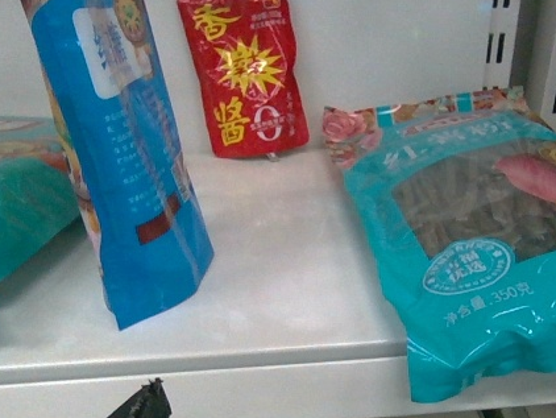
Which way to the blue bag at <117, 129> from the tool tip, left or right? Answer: Left.
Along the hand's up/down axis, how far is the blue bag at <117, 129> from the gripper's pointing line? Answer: Up: 1.6 centimetres.
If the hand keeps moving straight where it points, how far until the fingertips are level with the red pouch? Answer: 43.5 centimetres.
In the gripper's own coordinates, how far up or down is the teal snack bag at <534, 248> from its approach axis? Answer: Down: 3.9 centimetres.
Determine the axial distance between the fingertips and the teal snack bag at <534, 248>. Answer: 14.6 centimetres.
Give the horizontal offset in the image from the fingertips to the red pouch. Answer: Left: 9.1 centimetres.
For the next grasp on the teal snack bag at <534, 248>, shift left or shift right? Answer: Right.
